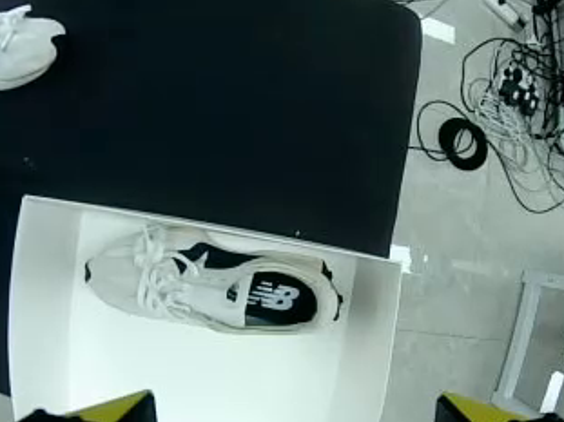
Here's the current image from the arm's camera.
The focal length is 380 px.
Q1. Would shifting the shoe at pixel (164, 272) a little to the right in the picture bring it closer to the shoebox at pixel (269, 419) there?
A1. Yes

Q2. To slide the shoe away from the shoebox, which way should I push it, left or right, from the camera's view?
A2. Left

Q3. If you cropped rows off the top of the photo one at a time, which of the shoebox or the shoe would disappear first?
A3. The shoe

